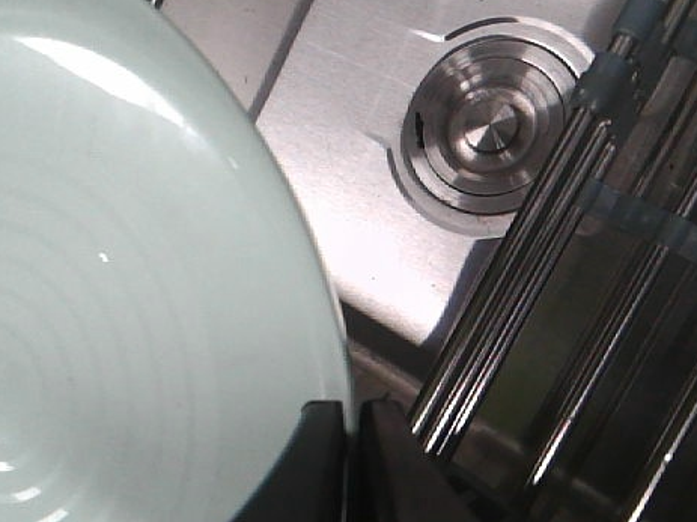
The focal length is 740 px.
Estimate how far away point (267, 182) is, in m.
0.128
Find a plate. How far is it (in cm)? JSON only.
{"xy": [109, 330], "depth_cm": 14.0}
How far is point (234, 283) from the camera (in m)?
0.131
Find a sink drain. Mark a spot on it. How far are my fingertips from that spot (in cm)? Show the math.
Where the fingertips would meet: pixel (357, 453), depth ≈ 12.0 cm
Sink drain: pixel (491, 106), depth ≈ 47.4 cm
Forward = object depth - fingertip depth = 47.4 - 12.0 = 35.4 cm
Right of the fingertips ≈ 8.5 cm
Down from the fingertips ≈ -13.3 cm
Distance = sqrt(forward^2 + right^2 + down^2) = sqrt(35.4^2 + 8.5^2 + (-13.3)^2) = 38.8 cm
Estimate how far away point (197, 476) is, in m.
0.135
